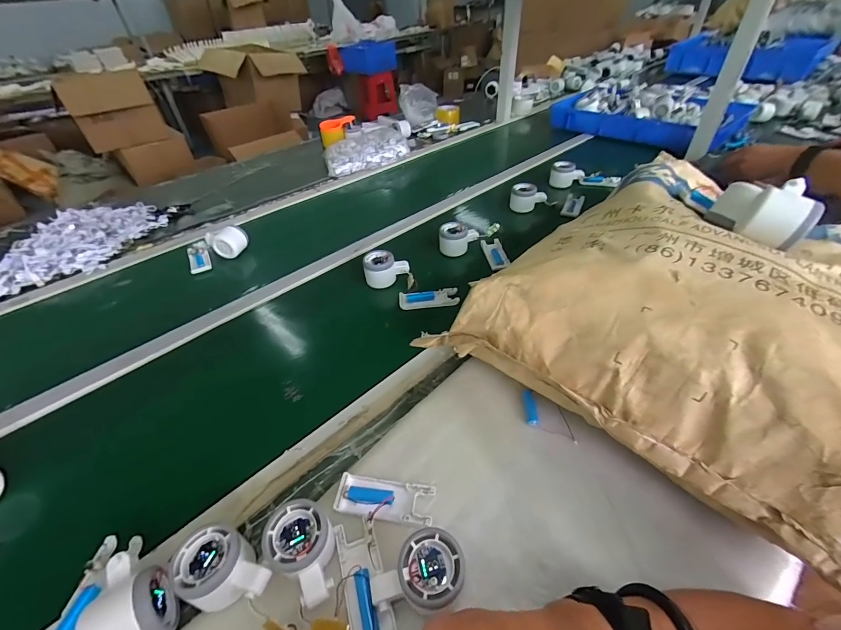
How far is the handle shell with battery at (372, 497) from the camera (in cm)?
38.9
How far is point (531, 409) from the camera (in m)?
0.464
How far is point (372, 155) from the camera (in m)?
1.121
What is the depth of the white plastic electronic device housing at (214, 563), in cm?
33.4
